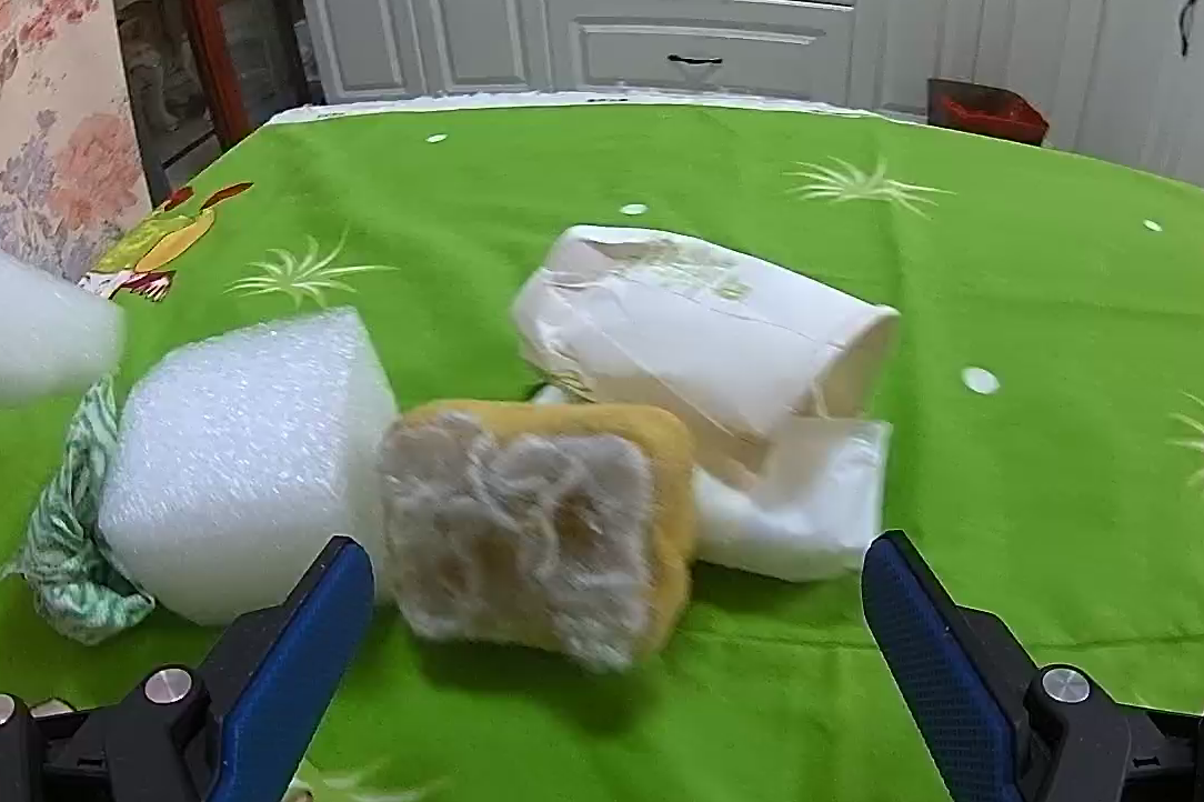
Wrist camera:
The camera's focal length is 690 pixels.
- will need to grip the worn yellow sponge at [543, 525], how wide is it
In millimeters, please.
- Something like 63 mm.
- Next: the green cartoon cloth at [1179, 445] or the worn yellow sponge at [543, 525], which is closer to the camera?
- The worn yellow sponge, I think.
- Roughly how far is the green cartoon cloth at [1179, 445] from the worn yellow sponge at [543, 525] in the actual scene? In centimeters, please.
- The distance is about 20.7 cm.
